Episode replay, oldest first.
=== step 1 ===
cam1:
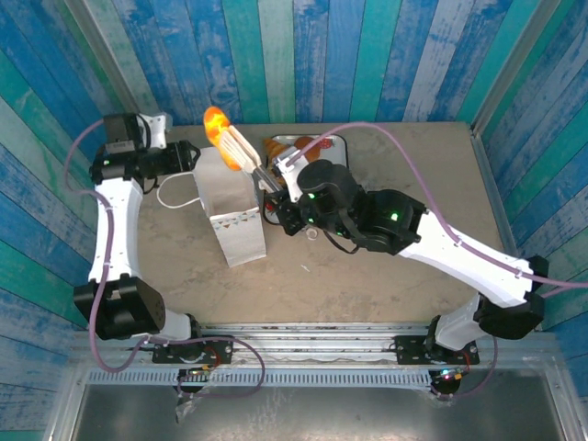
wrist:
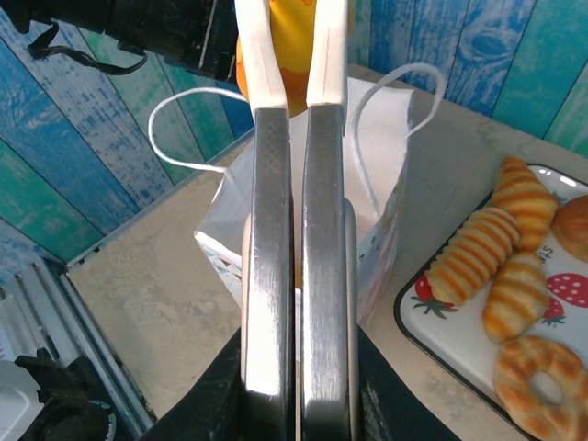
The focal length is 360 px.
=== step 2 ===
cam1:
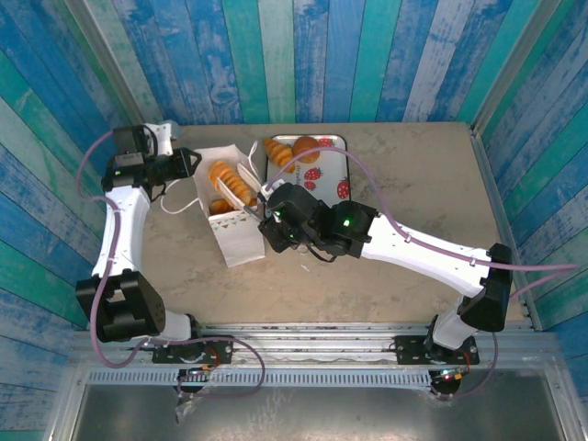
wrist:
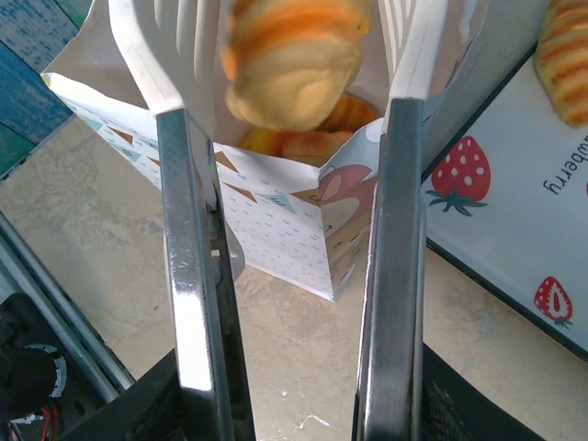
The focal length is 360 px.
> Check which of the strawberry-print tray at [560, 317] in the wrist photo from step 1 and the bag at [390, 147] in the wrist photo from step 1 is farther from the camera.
It would be the strawberry-print tray.
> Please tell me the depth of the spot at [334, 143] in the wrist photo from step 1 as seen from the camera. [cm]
7.7 cm from the camera.
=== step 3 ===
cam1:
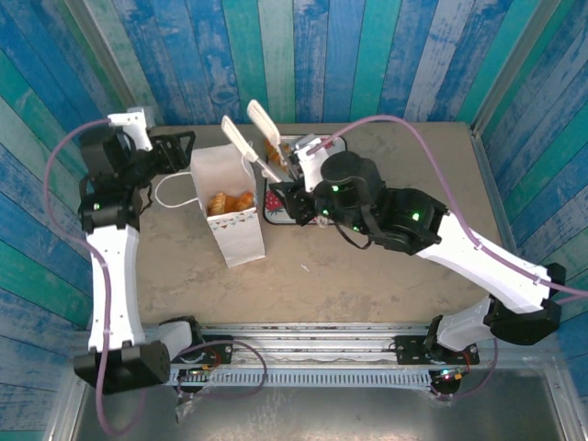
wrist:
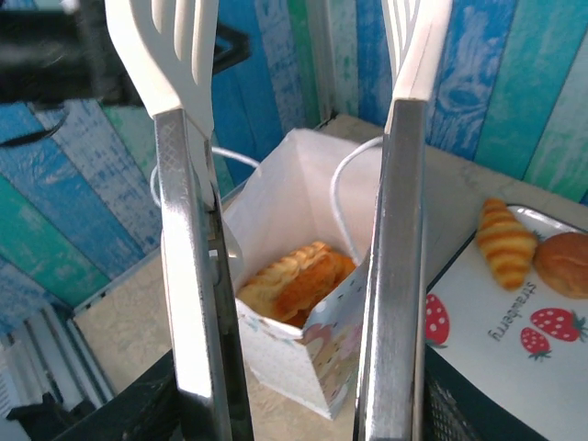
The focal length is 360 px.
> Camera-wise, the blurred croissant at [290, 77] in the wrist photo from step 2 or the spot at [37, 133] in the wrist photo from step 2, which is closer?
The blurred croissant at [290, 77] in the wrist photo from step 2 is the nearer one.
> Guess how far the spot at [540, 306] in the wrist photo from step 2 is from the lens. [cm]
That's 31.5 cm.
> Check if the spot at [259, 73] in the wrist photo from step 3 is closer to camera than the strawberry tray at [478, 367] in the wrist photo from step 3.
No
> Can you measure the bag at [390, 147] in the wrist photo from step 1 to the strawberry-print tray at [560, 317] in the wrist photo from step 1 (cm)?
Just about 34.2 cm.
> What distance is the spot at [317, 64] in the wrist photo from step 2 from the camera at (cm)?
The spot at [317, 64] in the wrist photo from step 2 sits about 12.9 cm away.
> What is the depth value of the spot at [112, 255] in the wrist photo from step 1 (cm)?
Roughly 59.5 cm from the viewpoint.
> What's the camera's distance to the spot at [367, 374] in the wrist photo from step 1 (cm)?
It's 6.8 cm away.
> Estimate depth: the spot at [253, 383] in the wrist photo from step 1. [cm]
Approximately 6.7 cm.
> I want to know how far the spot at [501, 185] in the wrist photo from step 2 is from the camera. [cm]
Somewhere near 35.8 cm.
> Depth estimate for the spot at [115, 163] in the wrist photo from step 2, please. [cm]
It's roughly 44.6 cm from the lens.
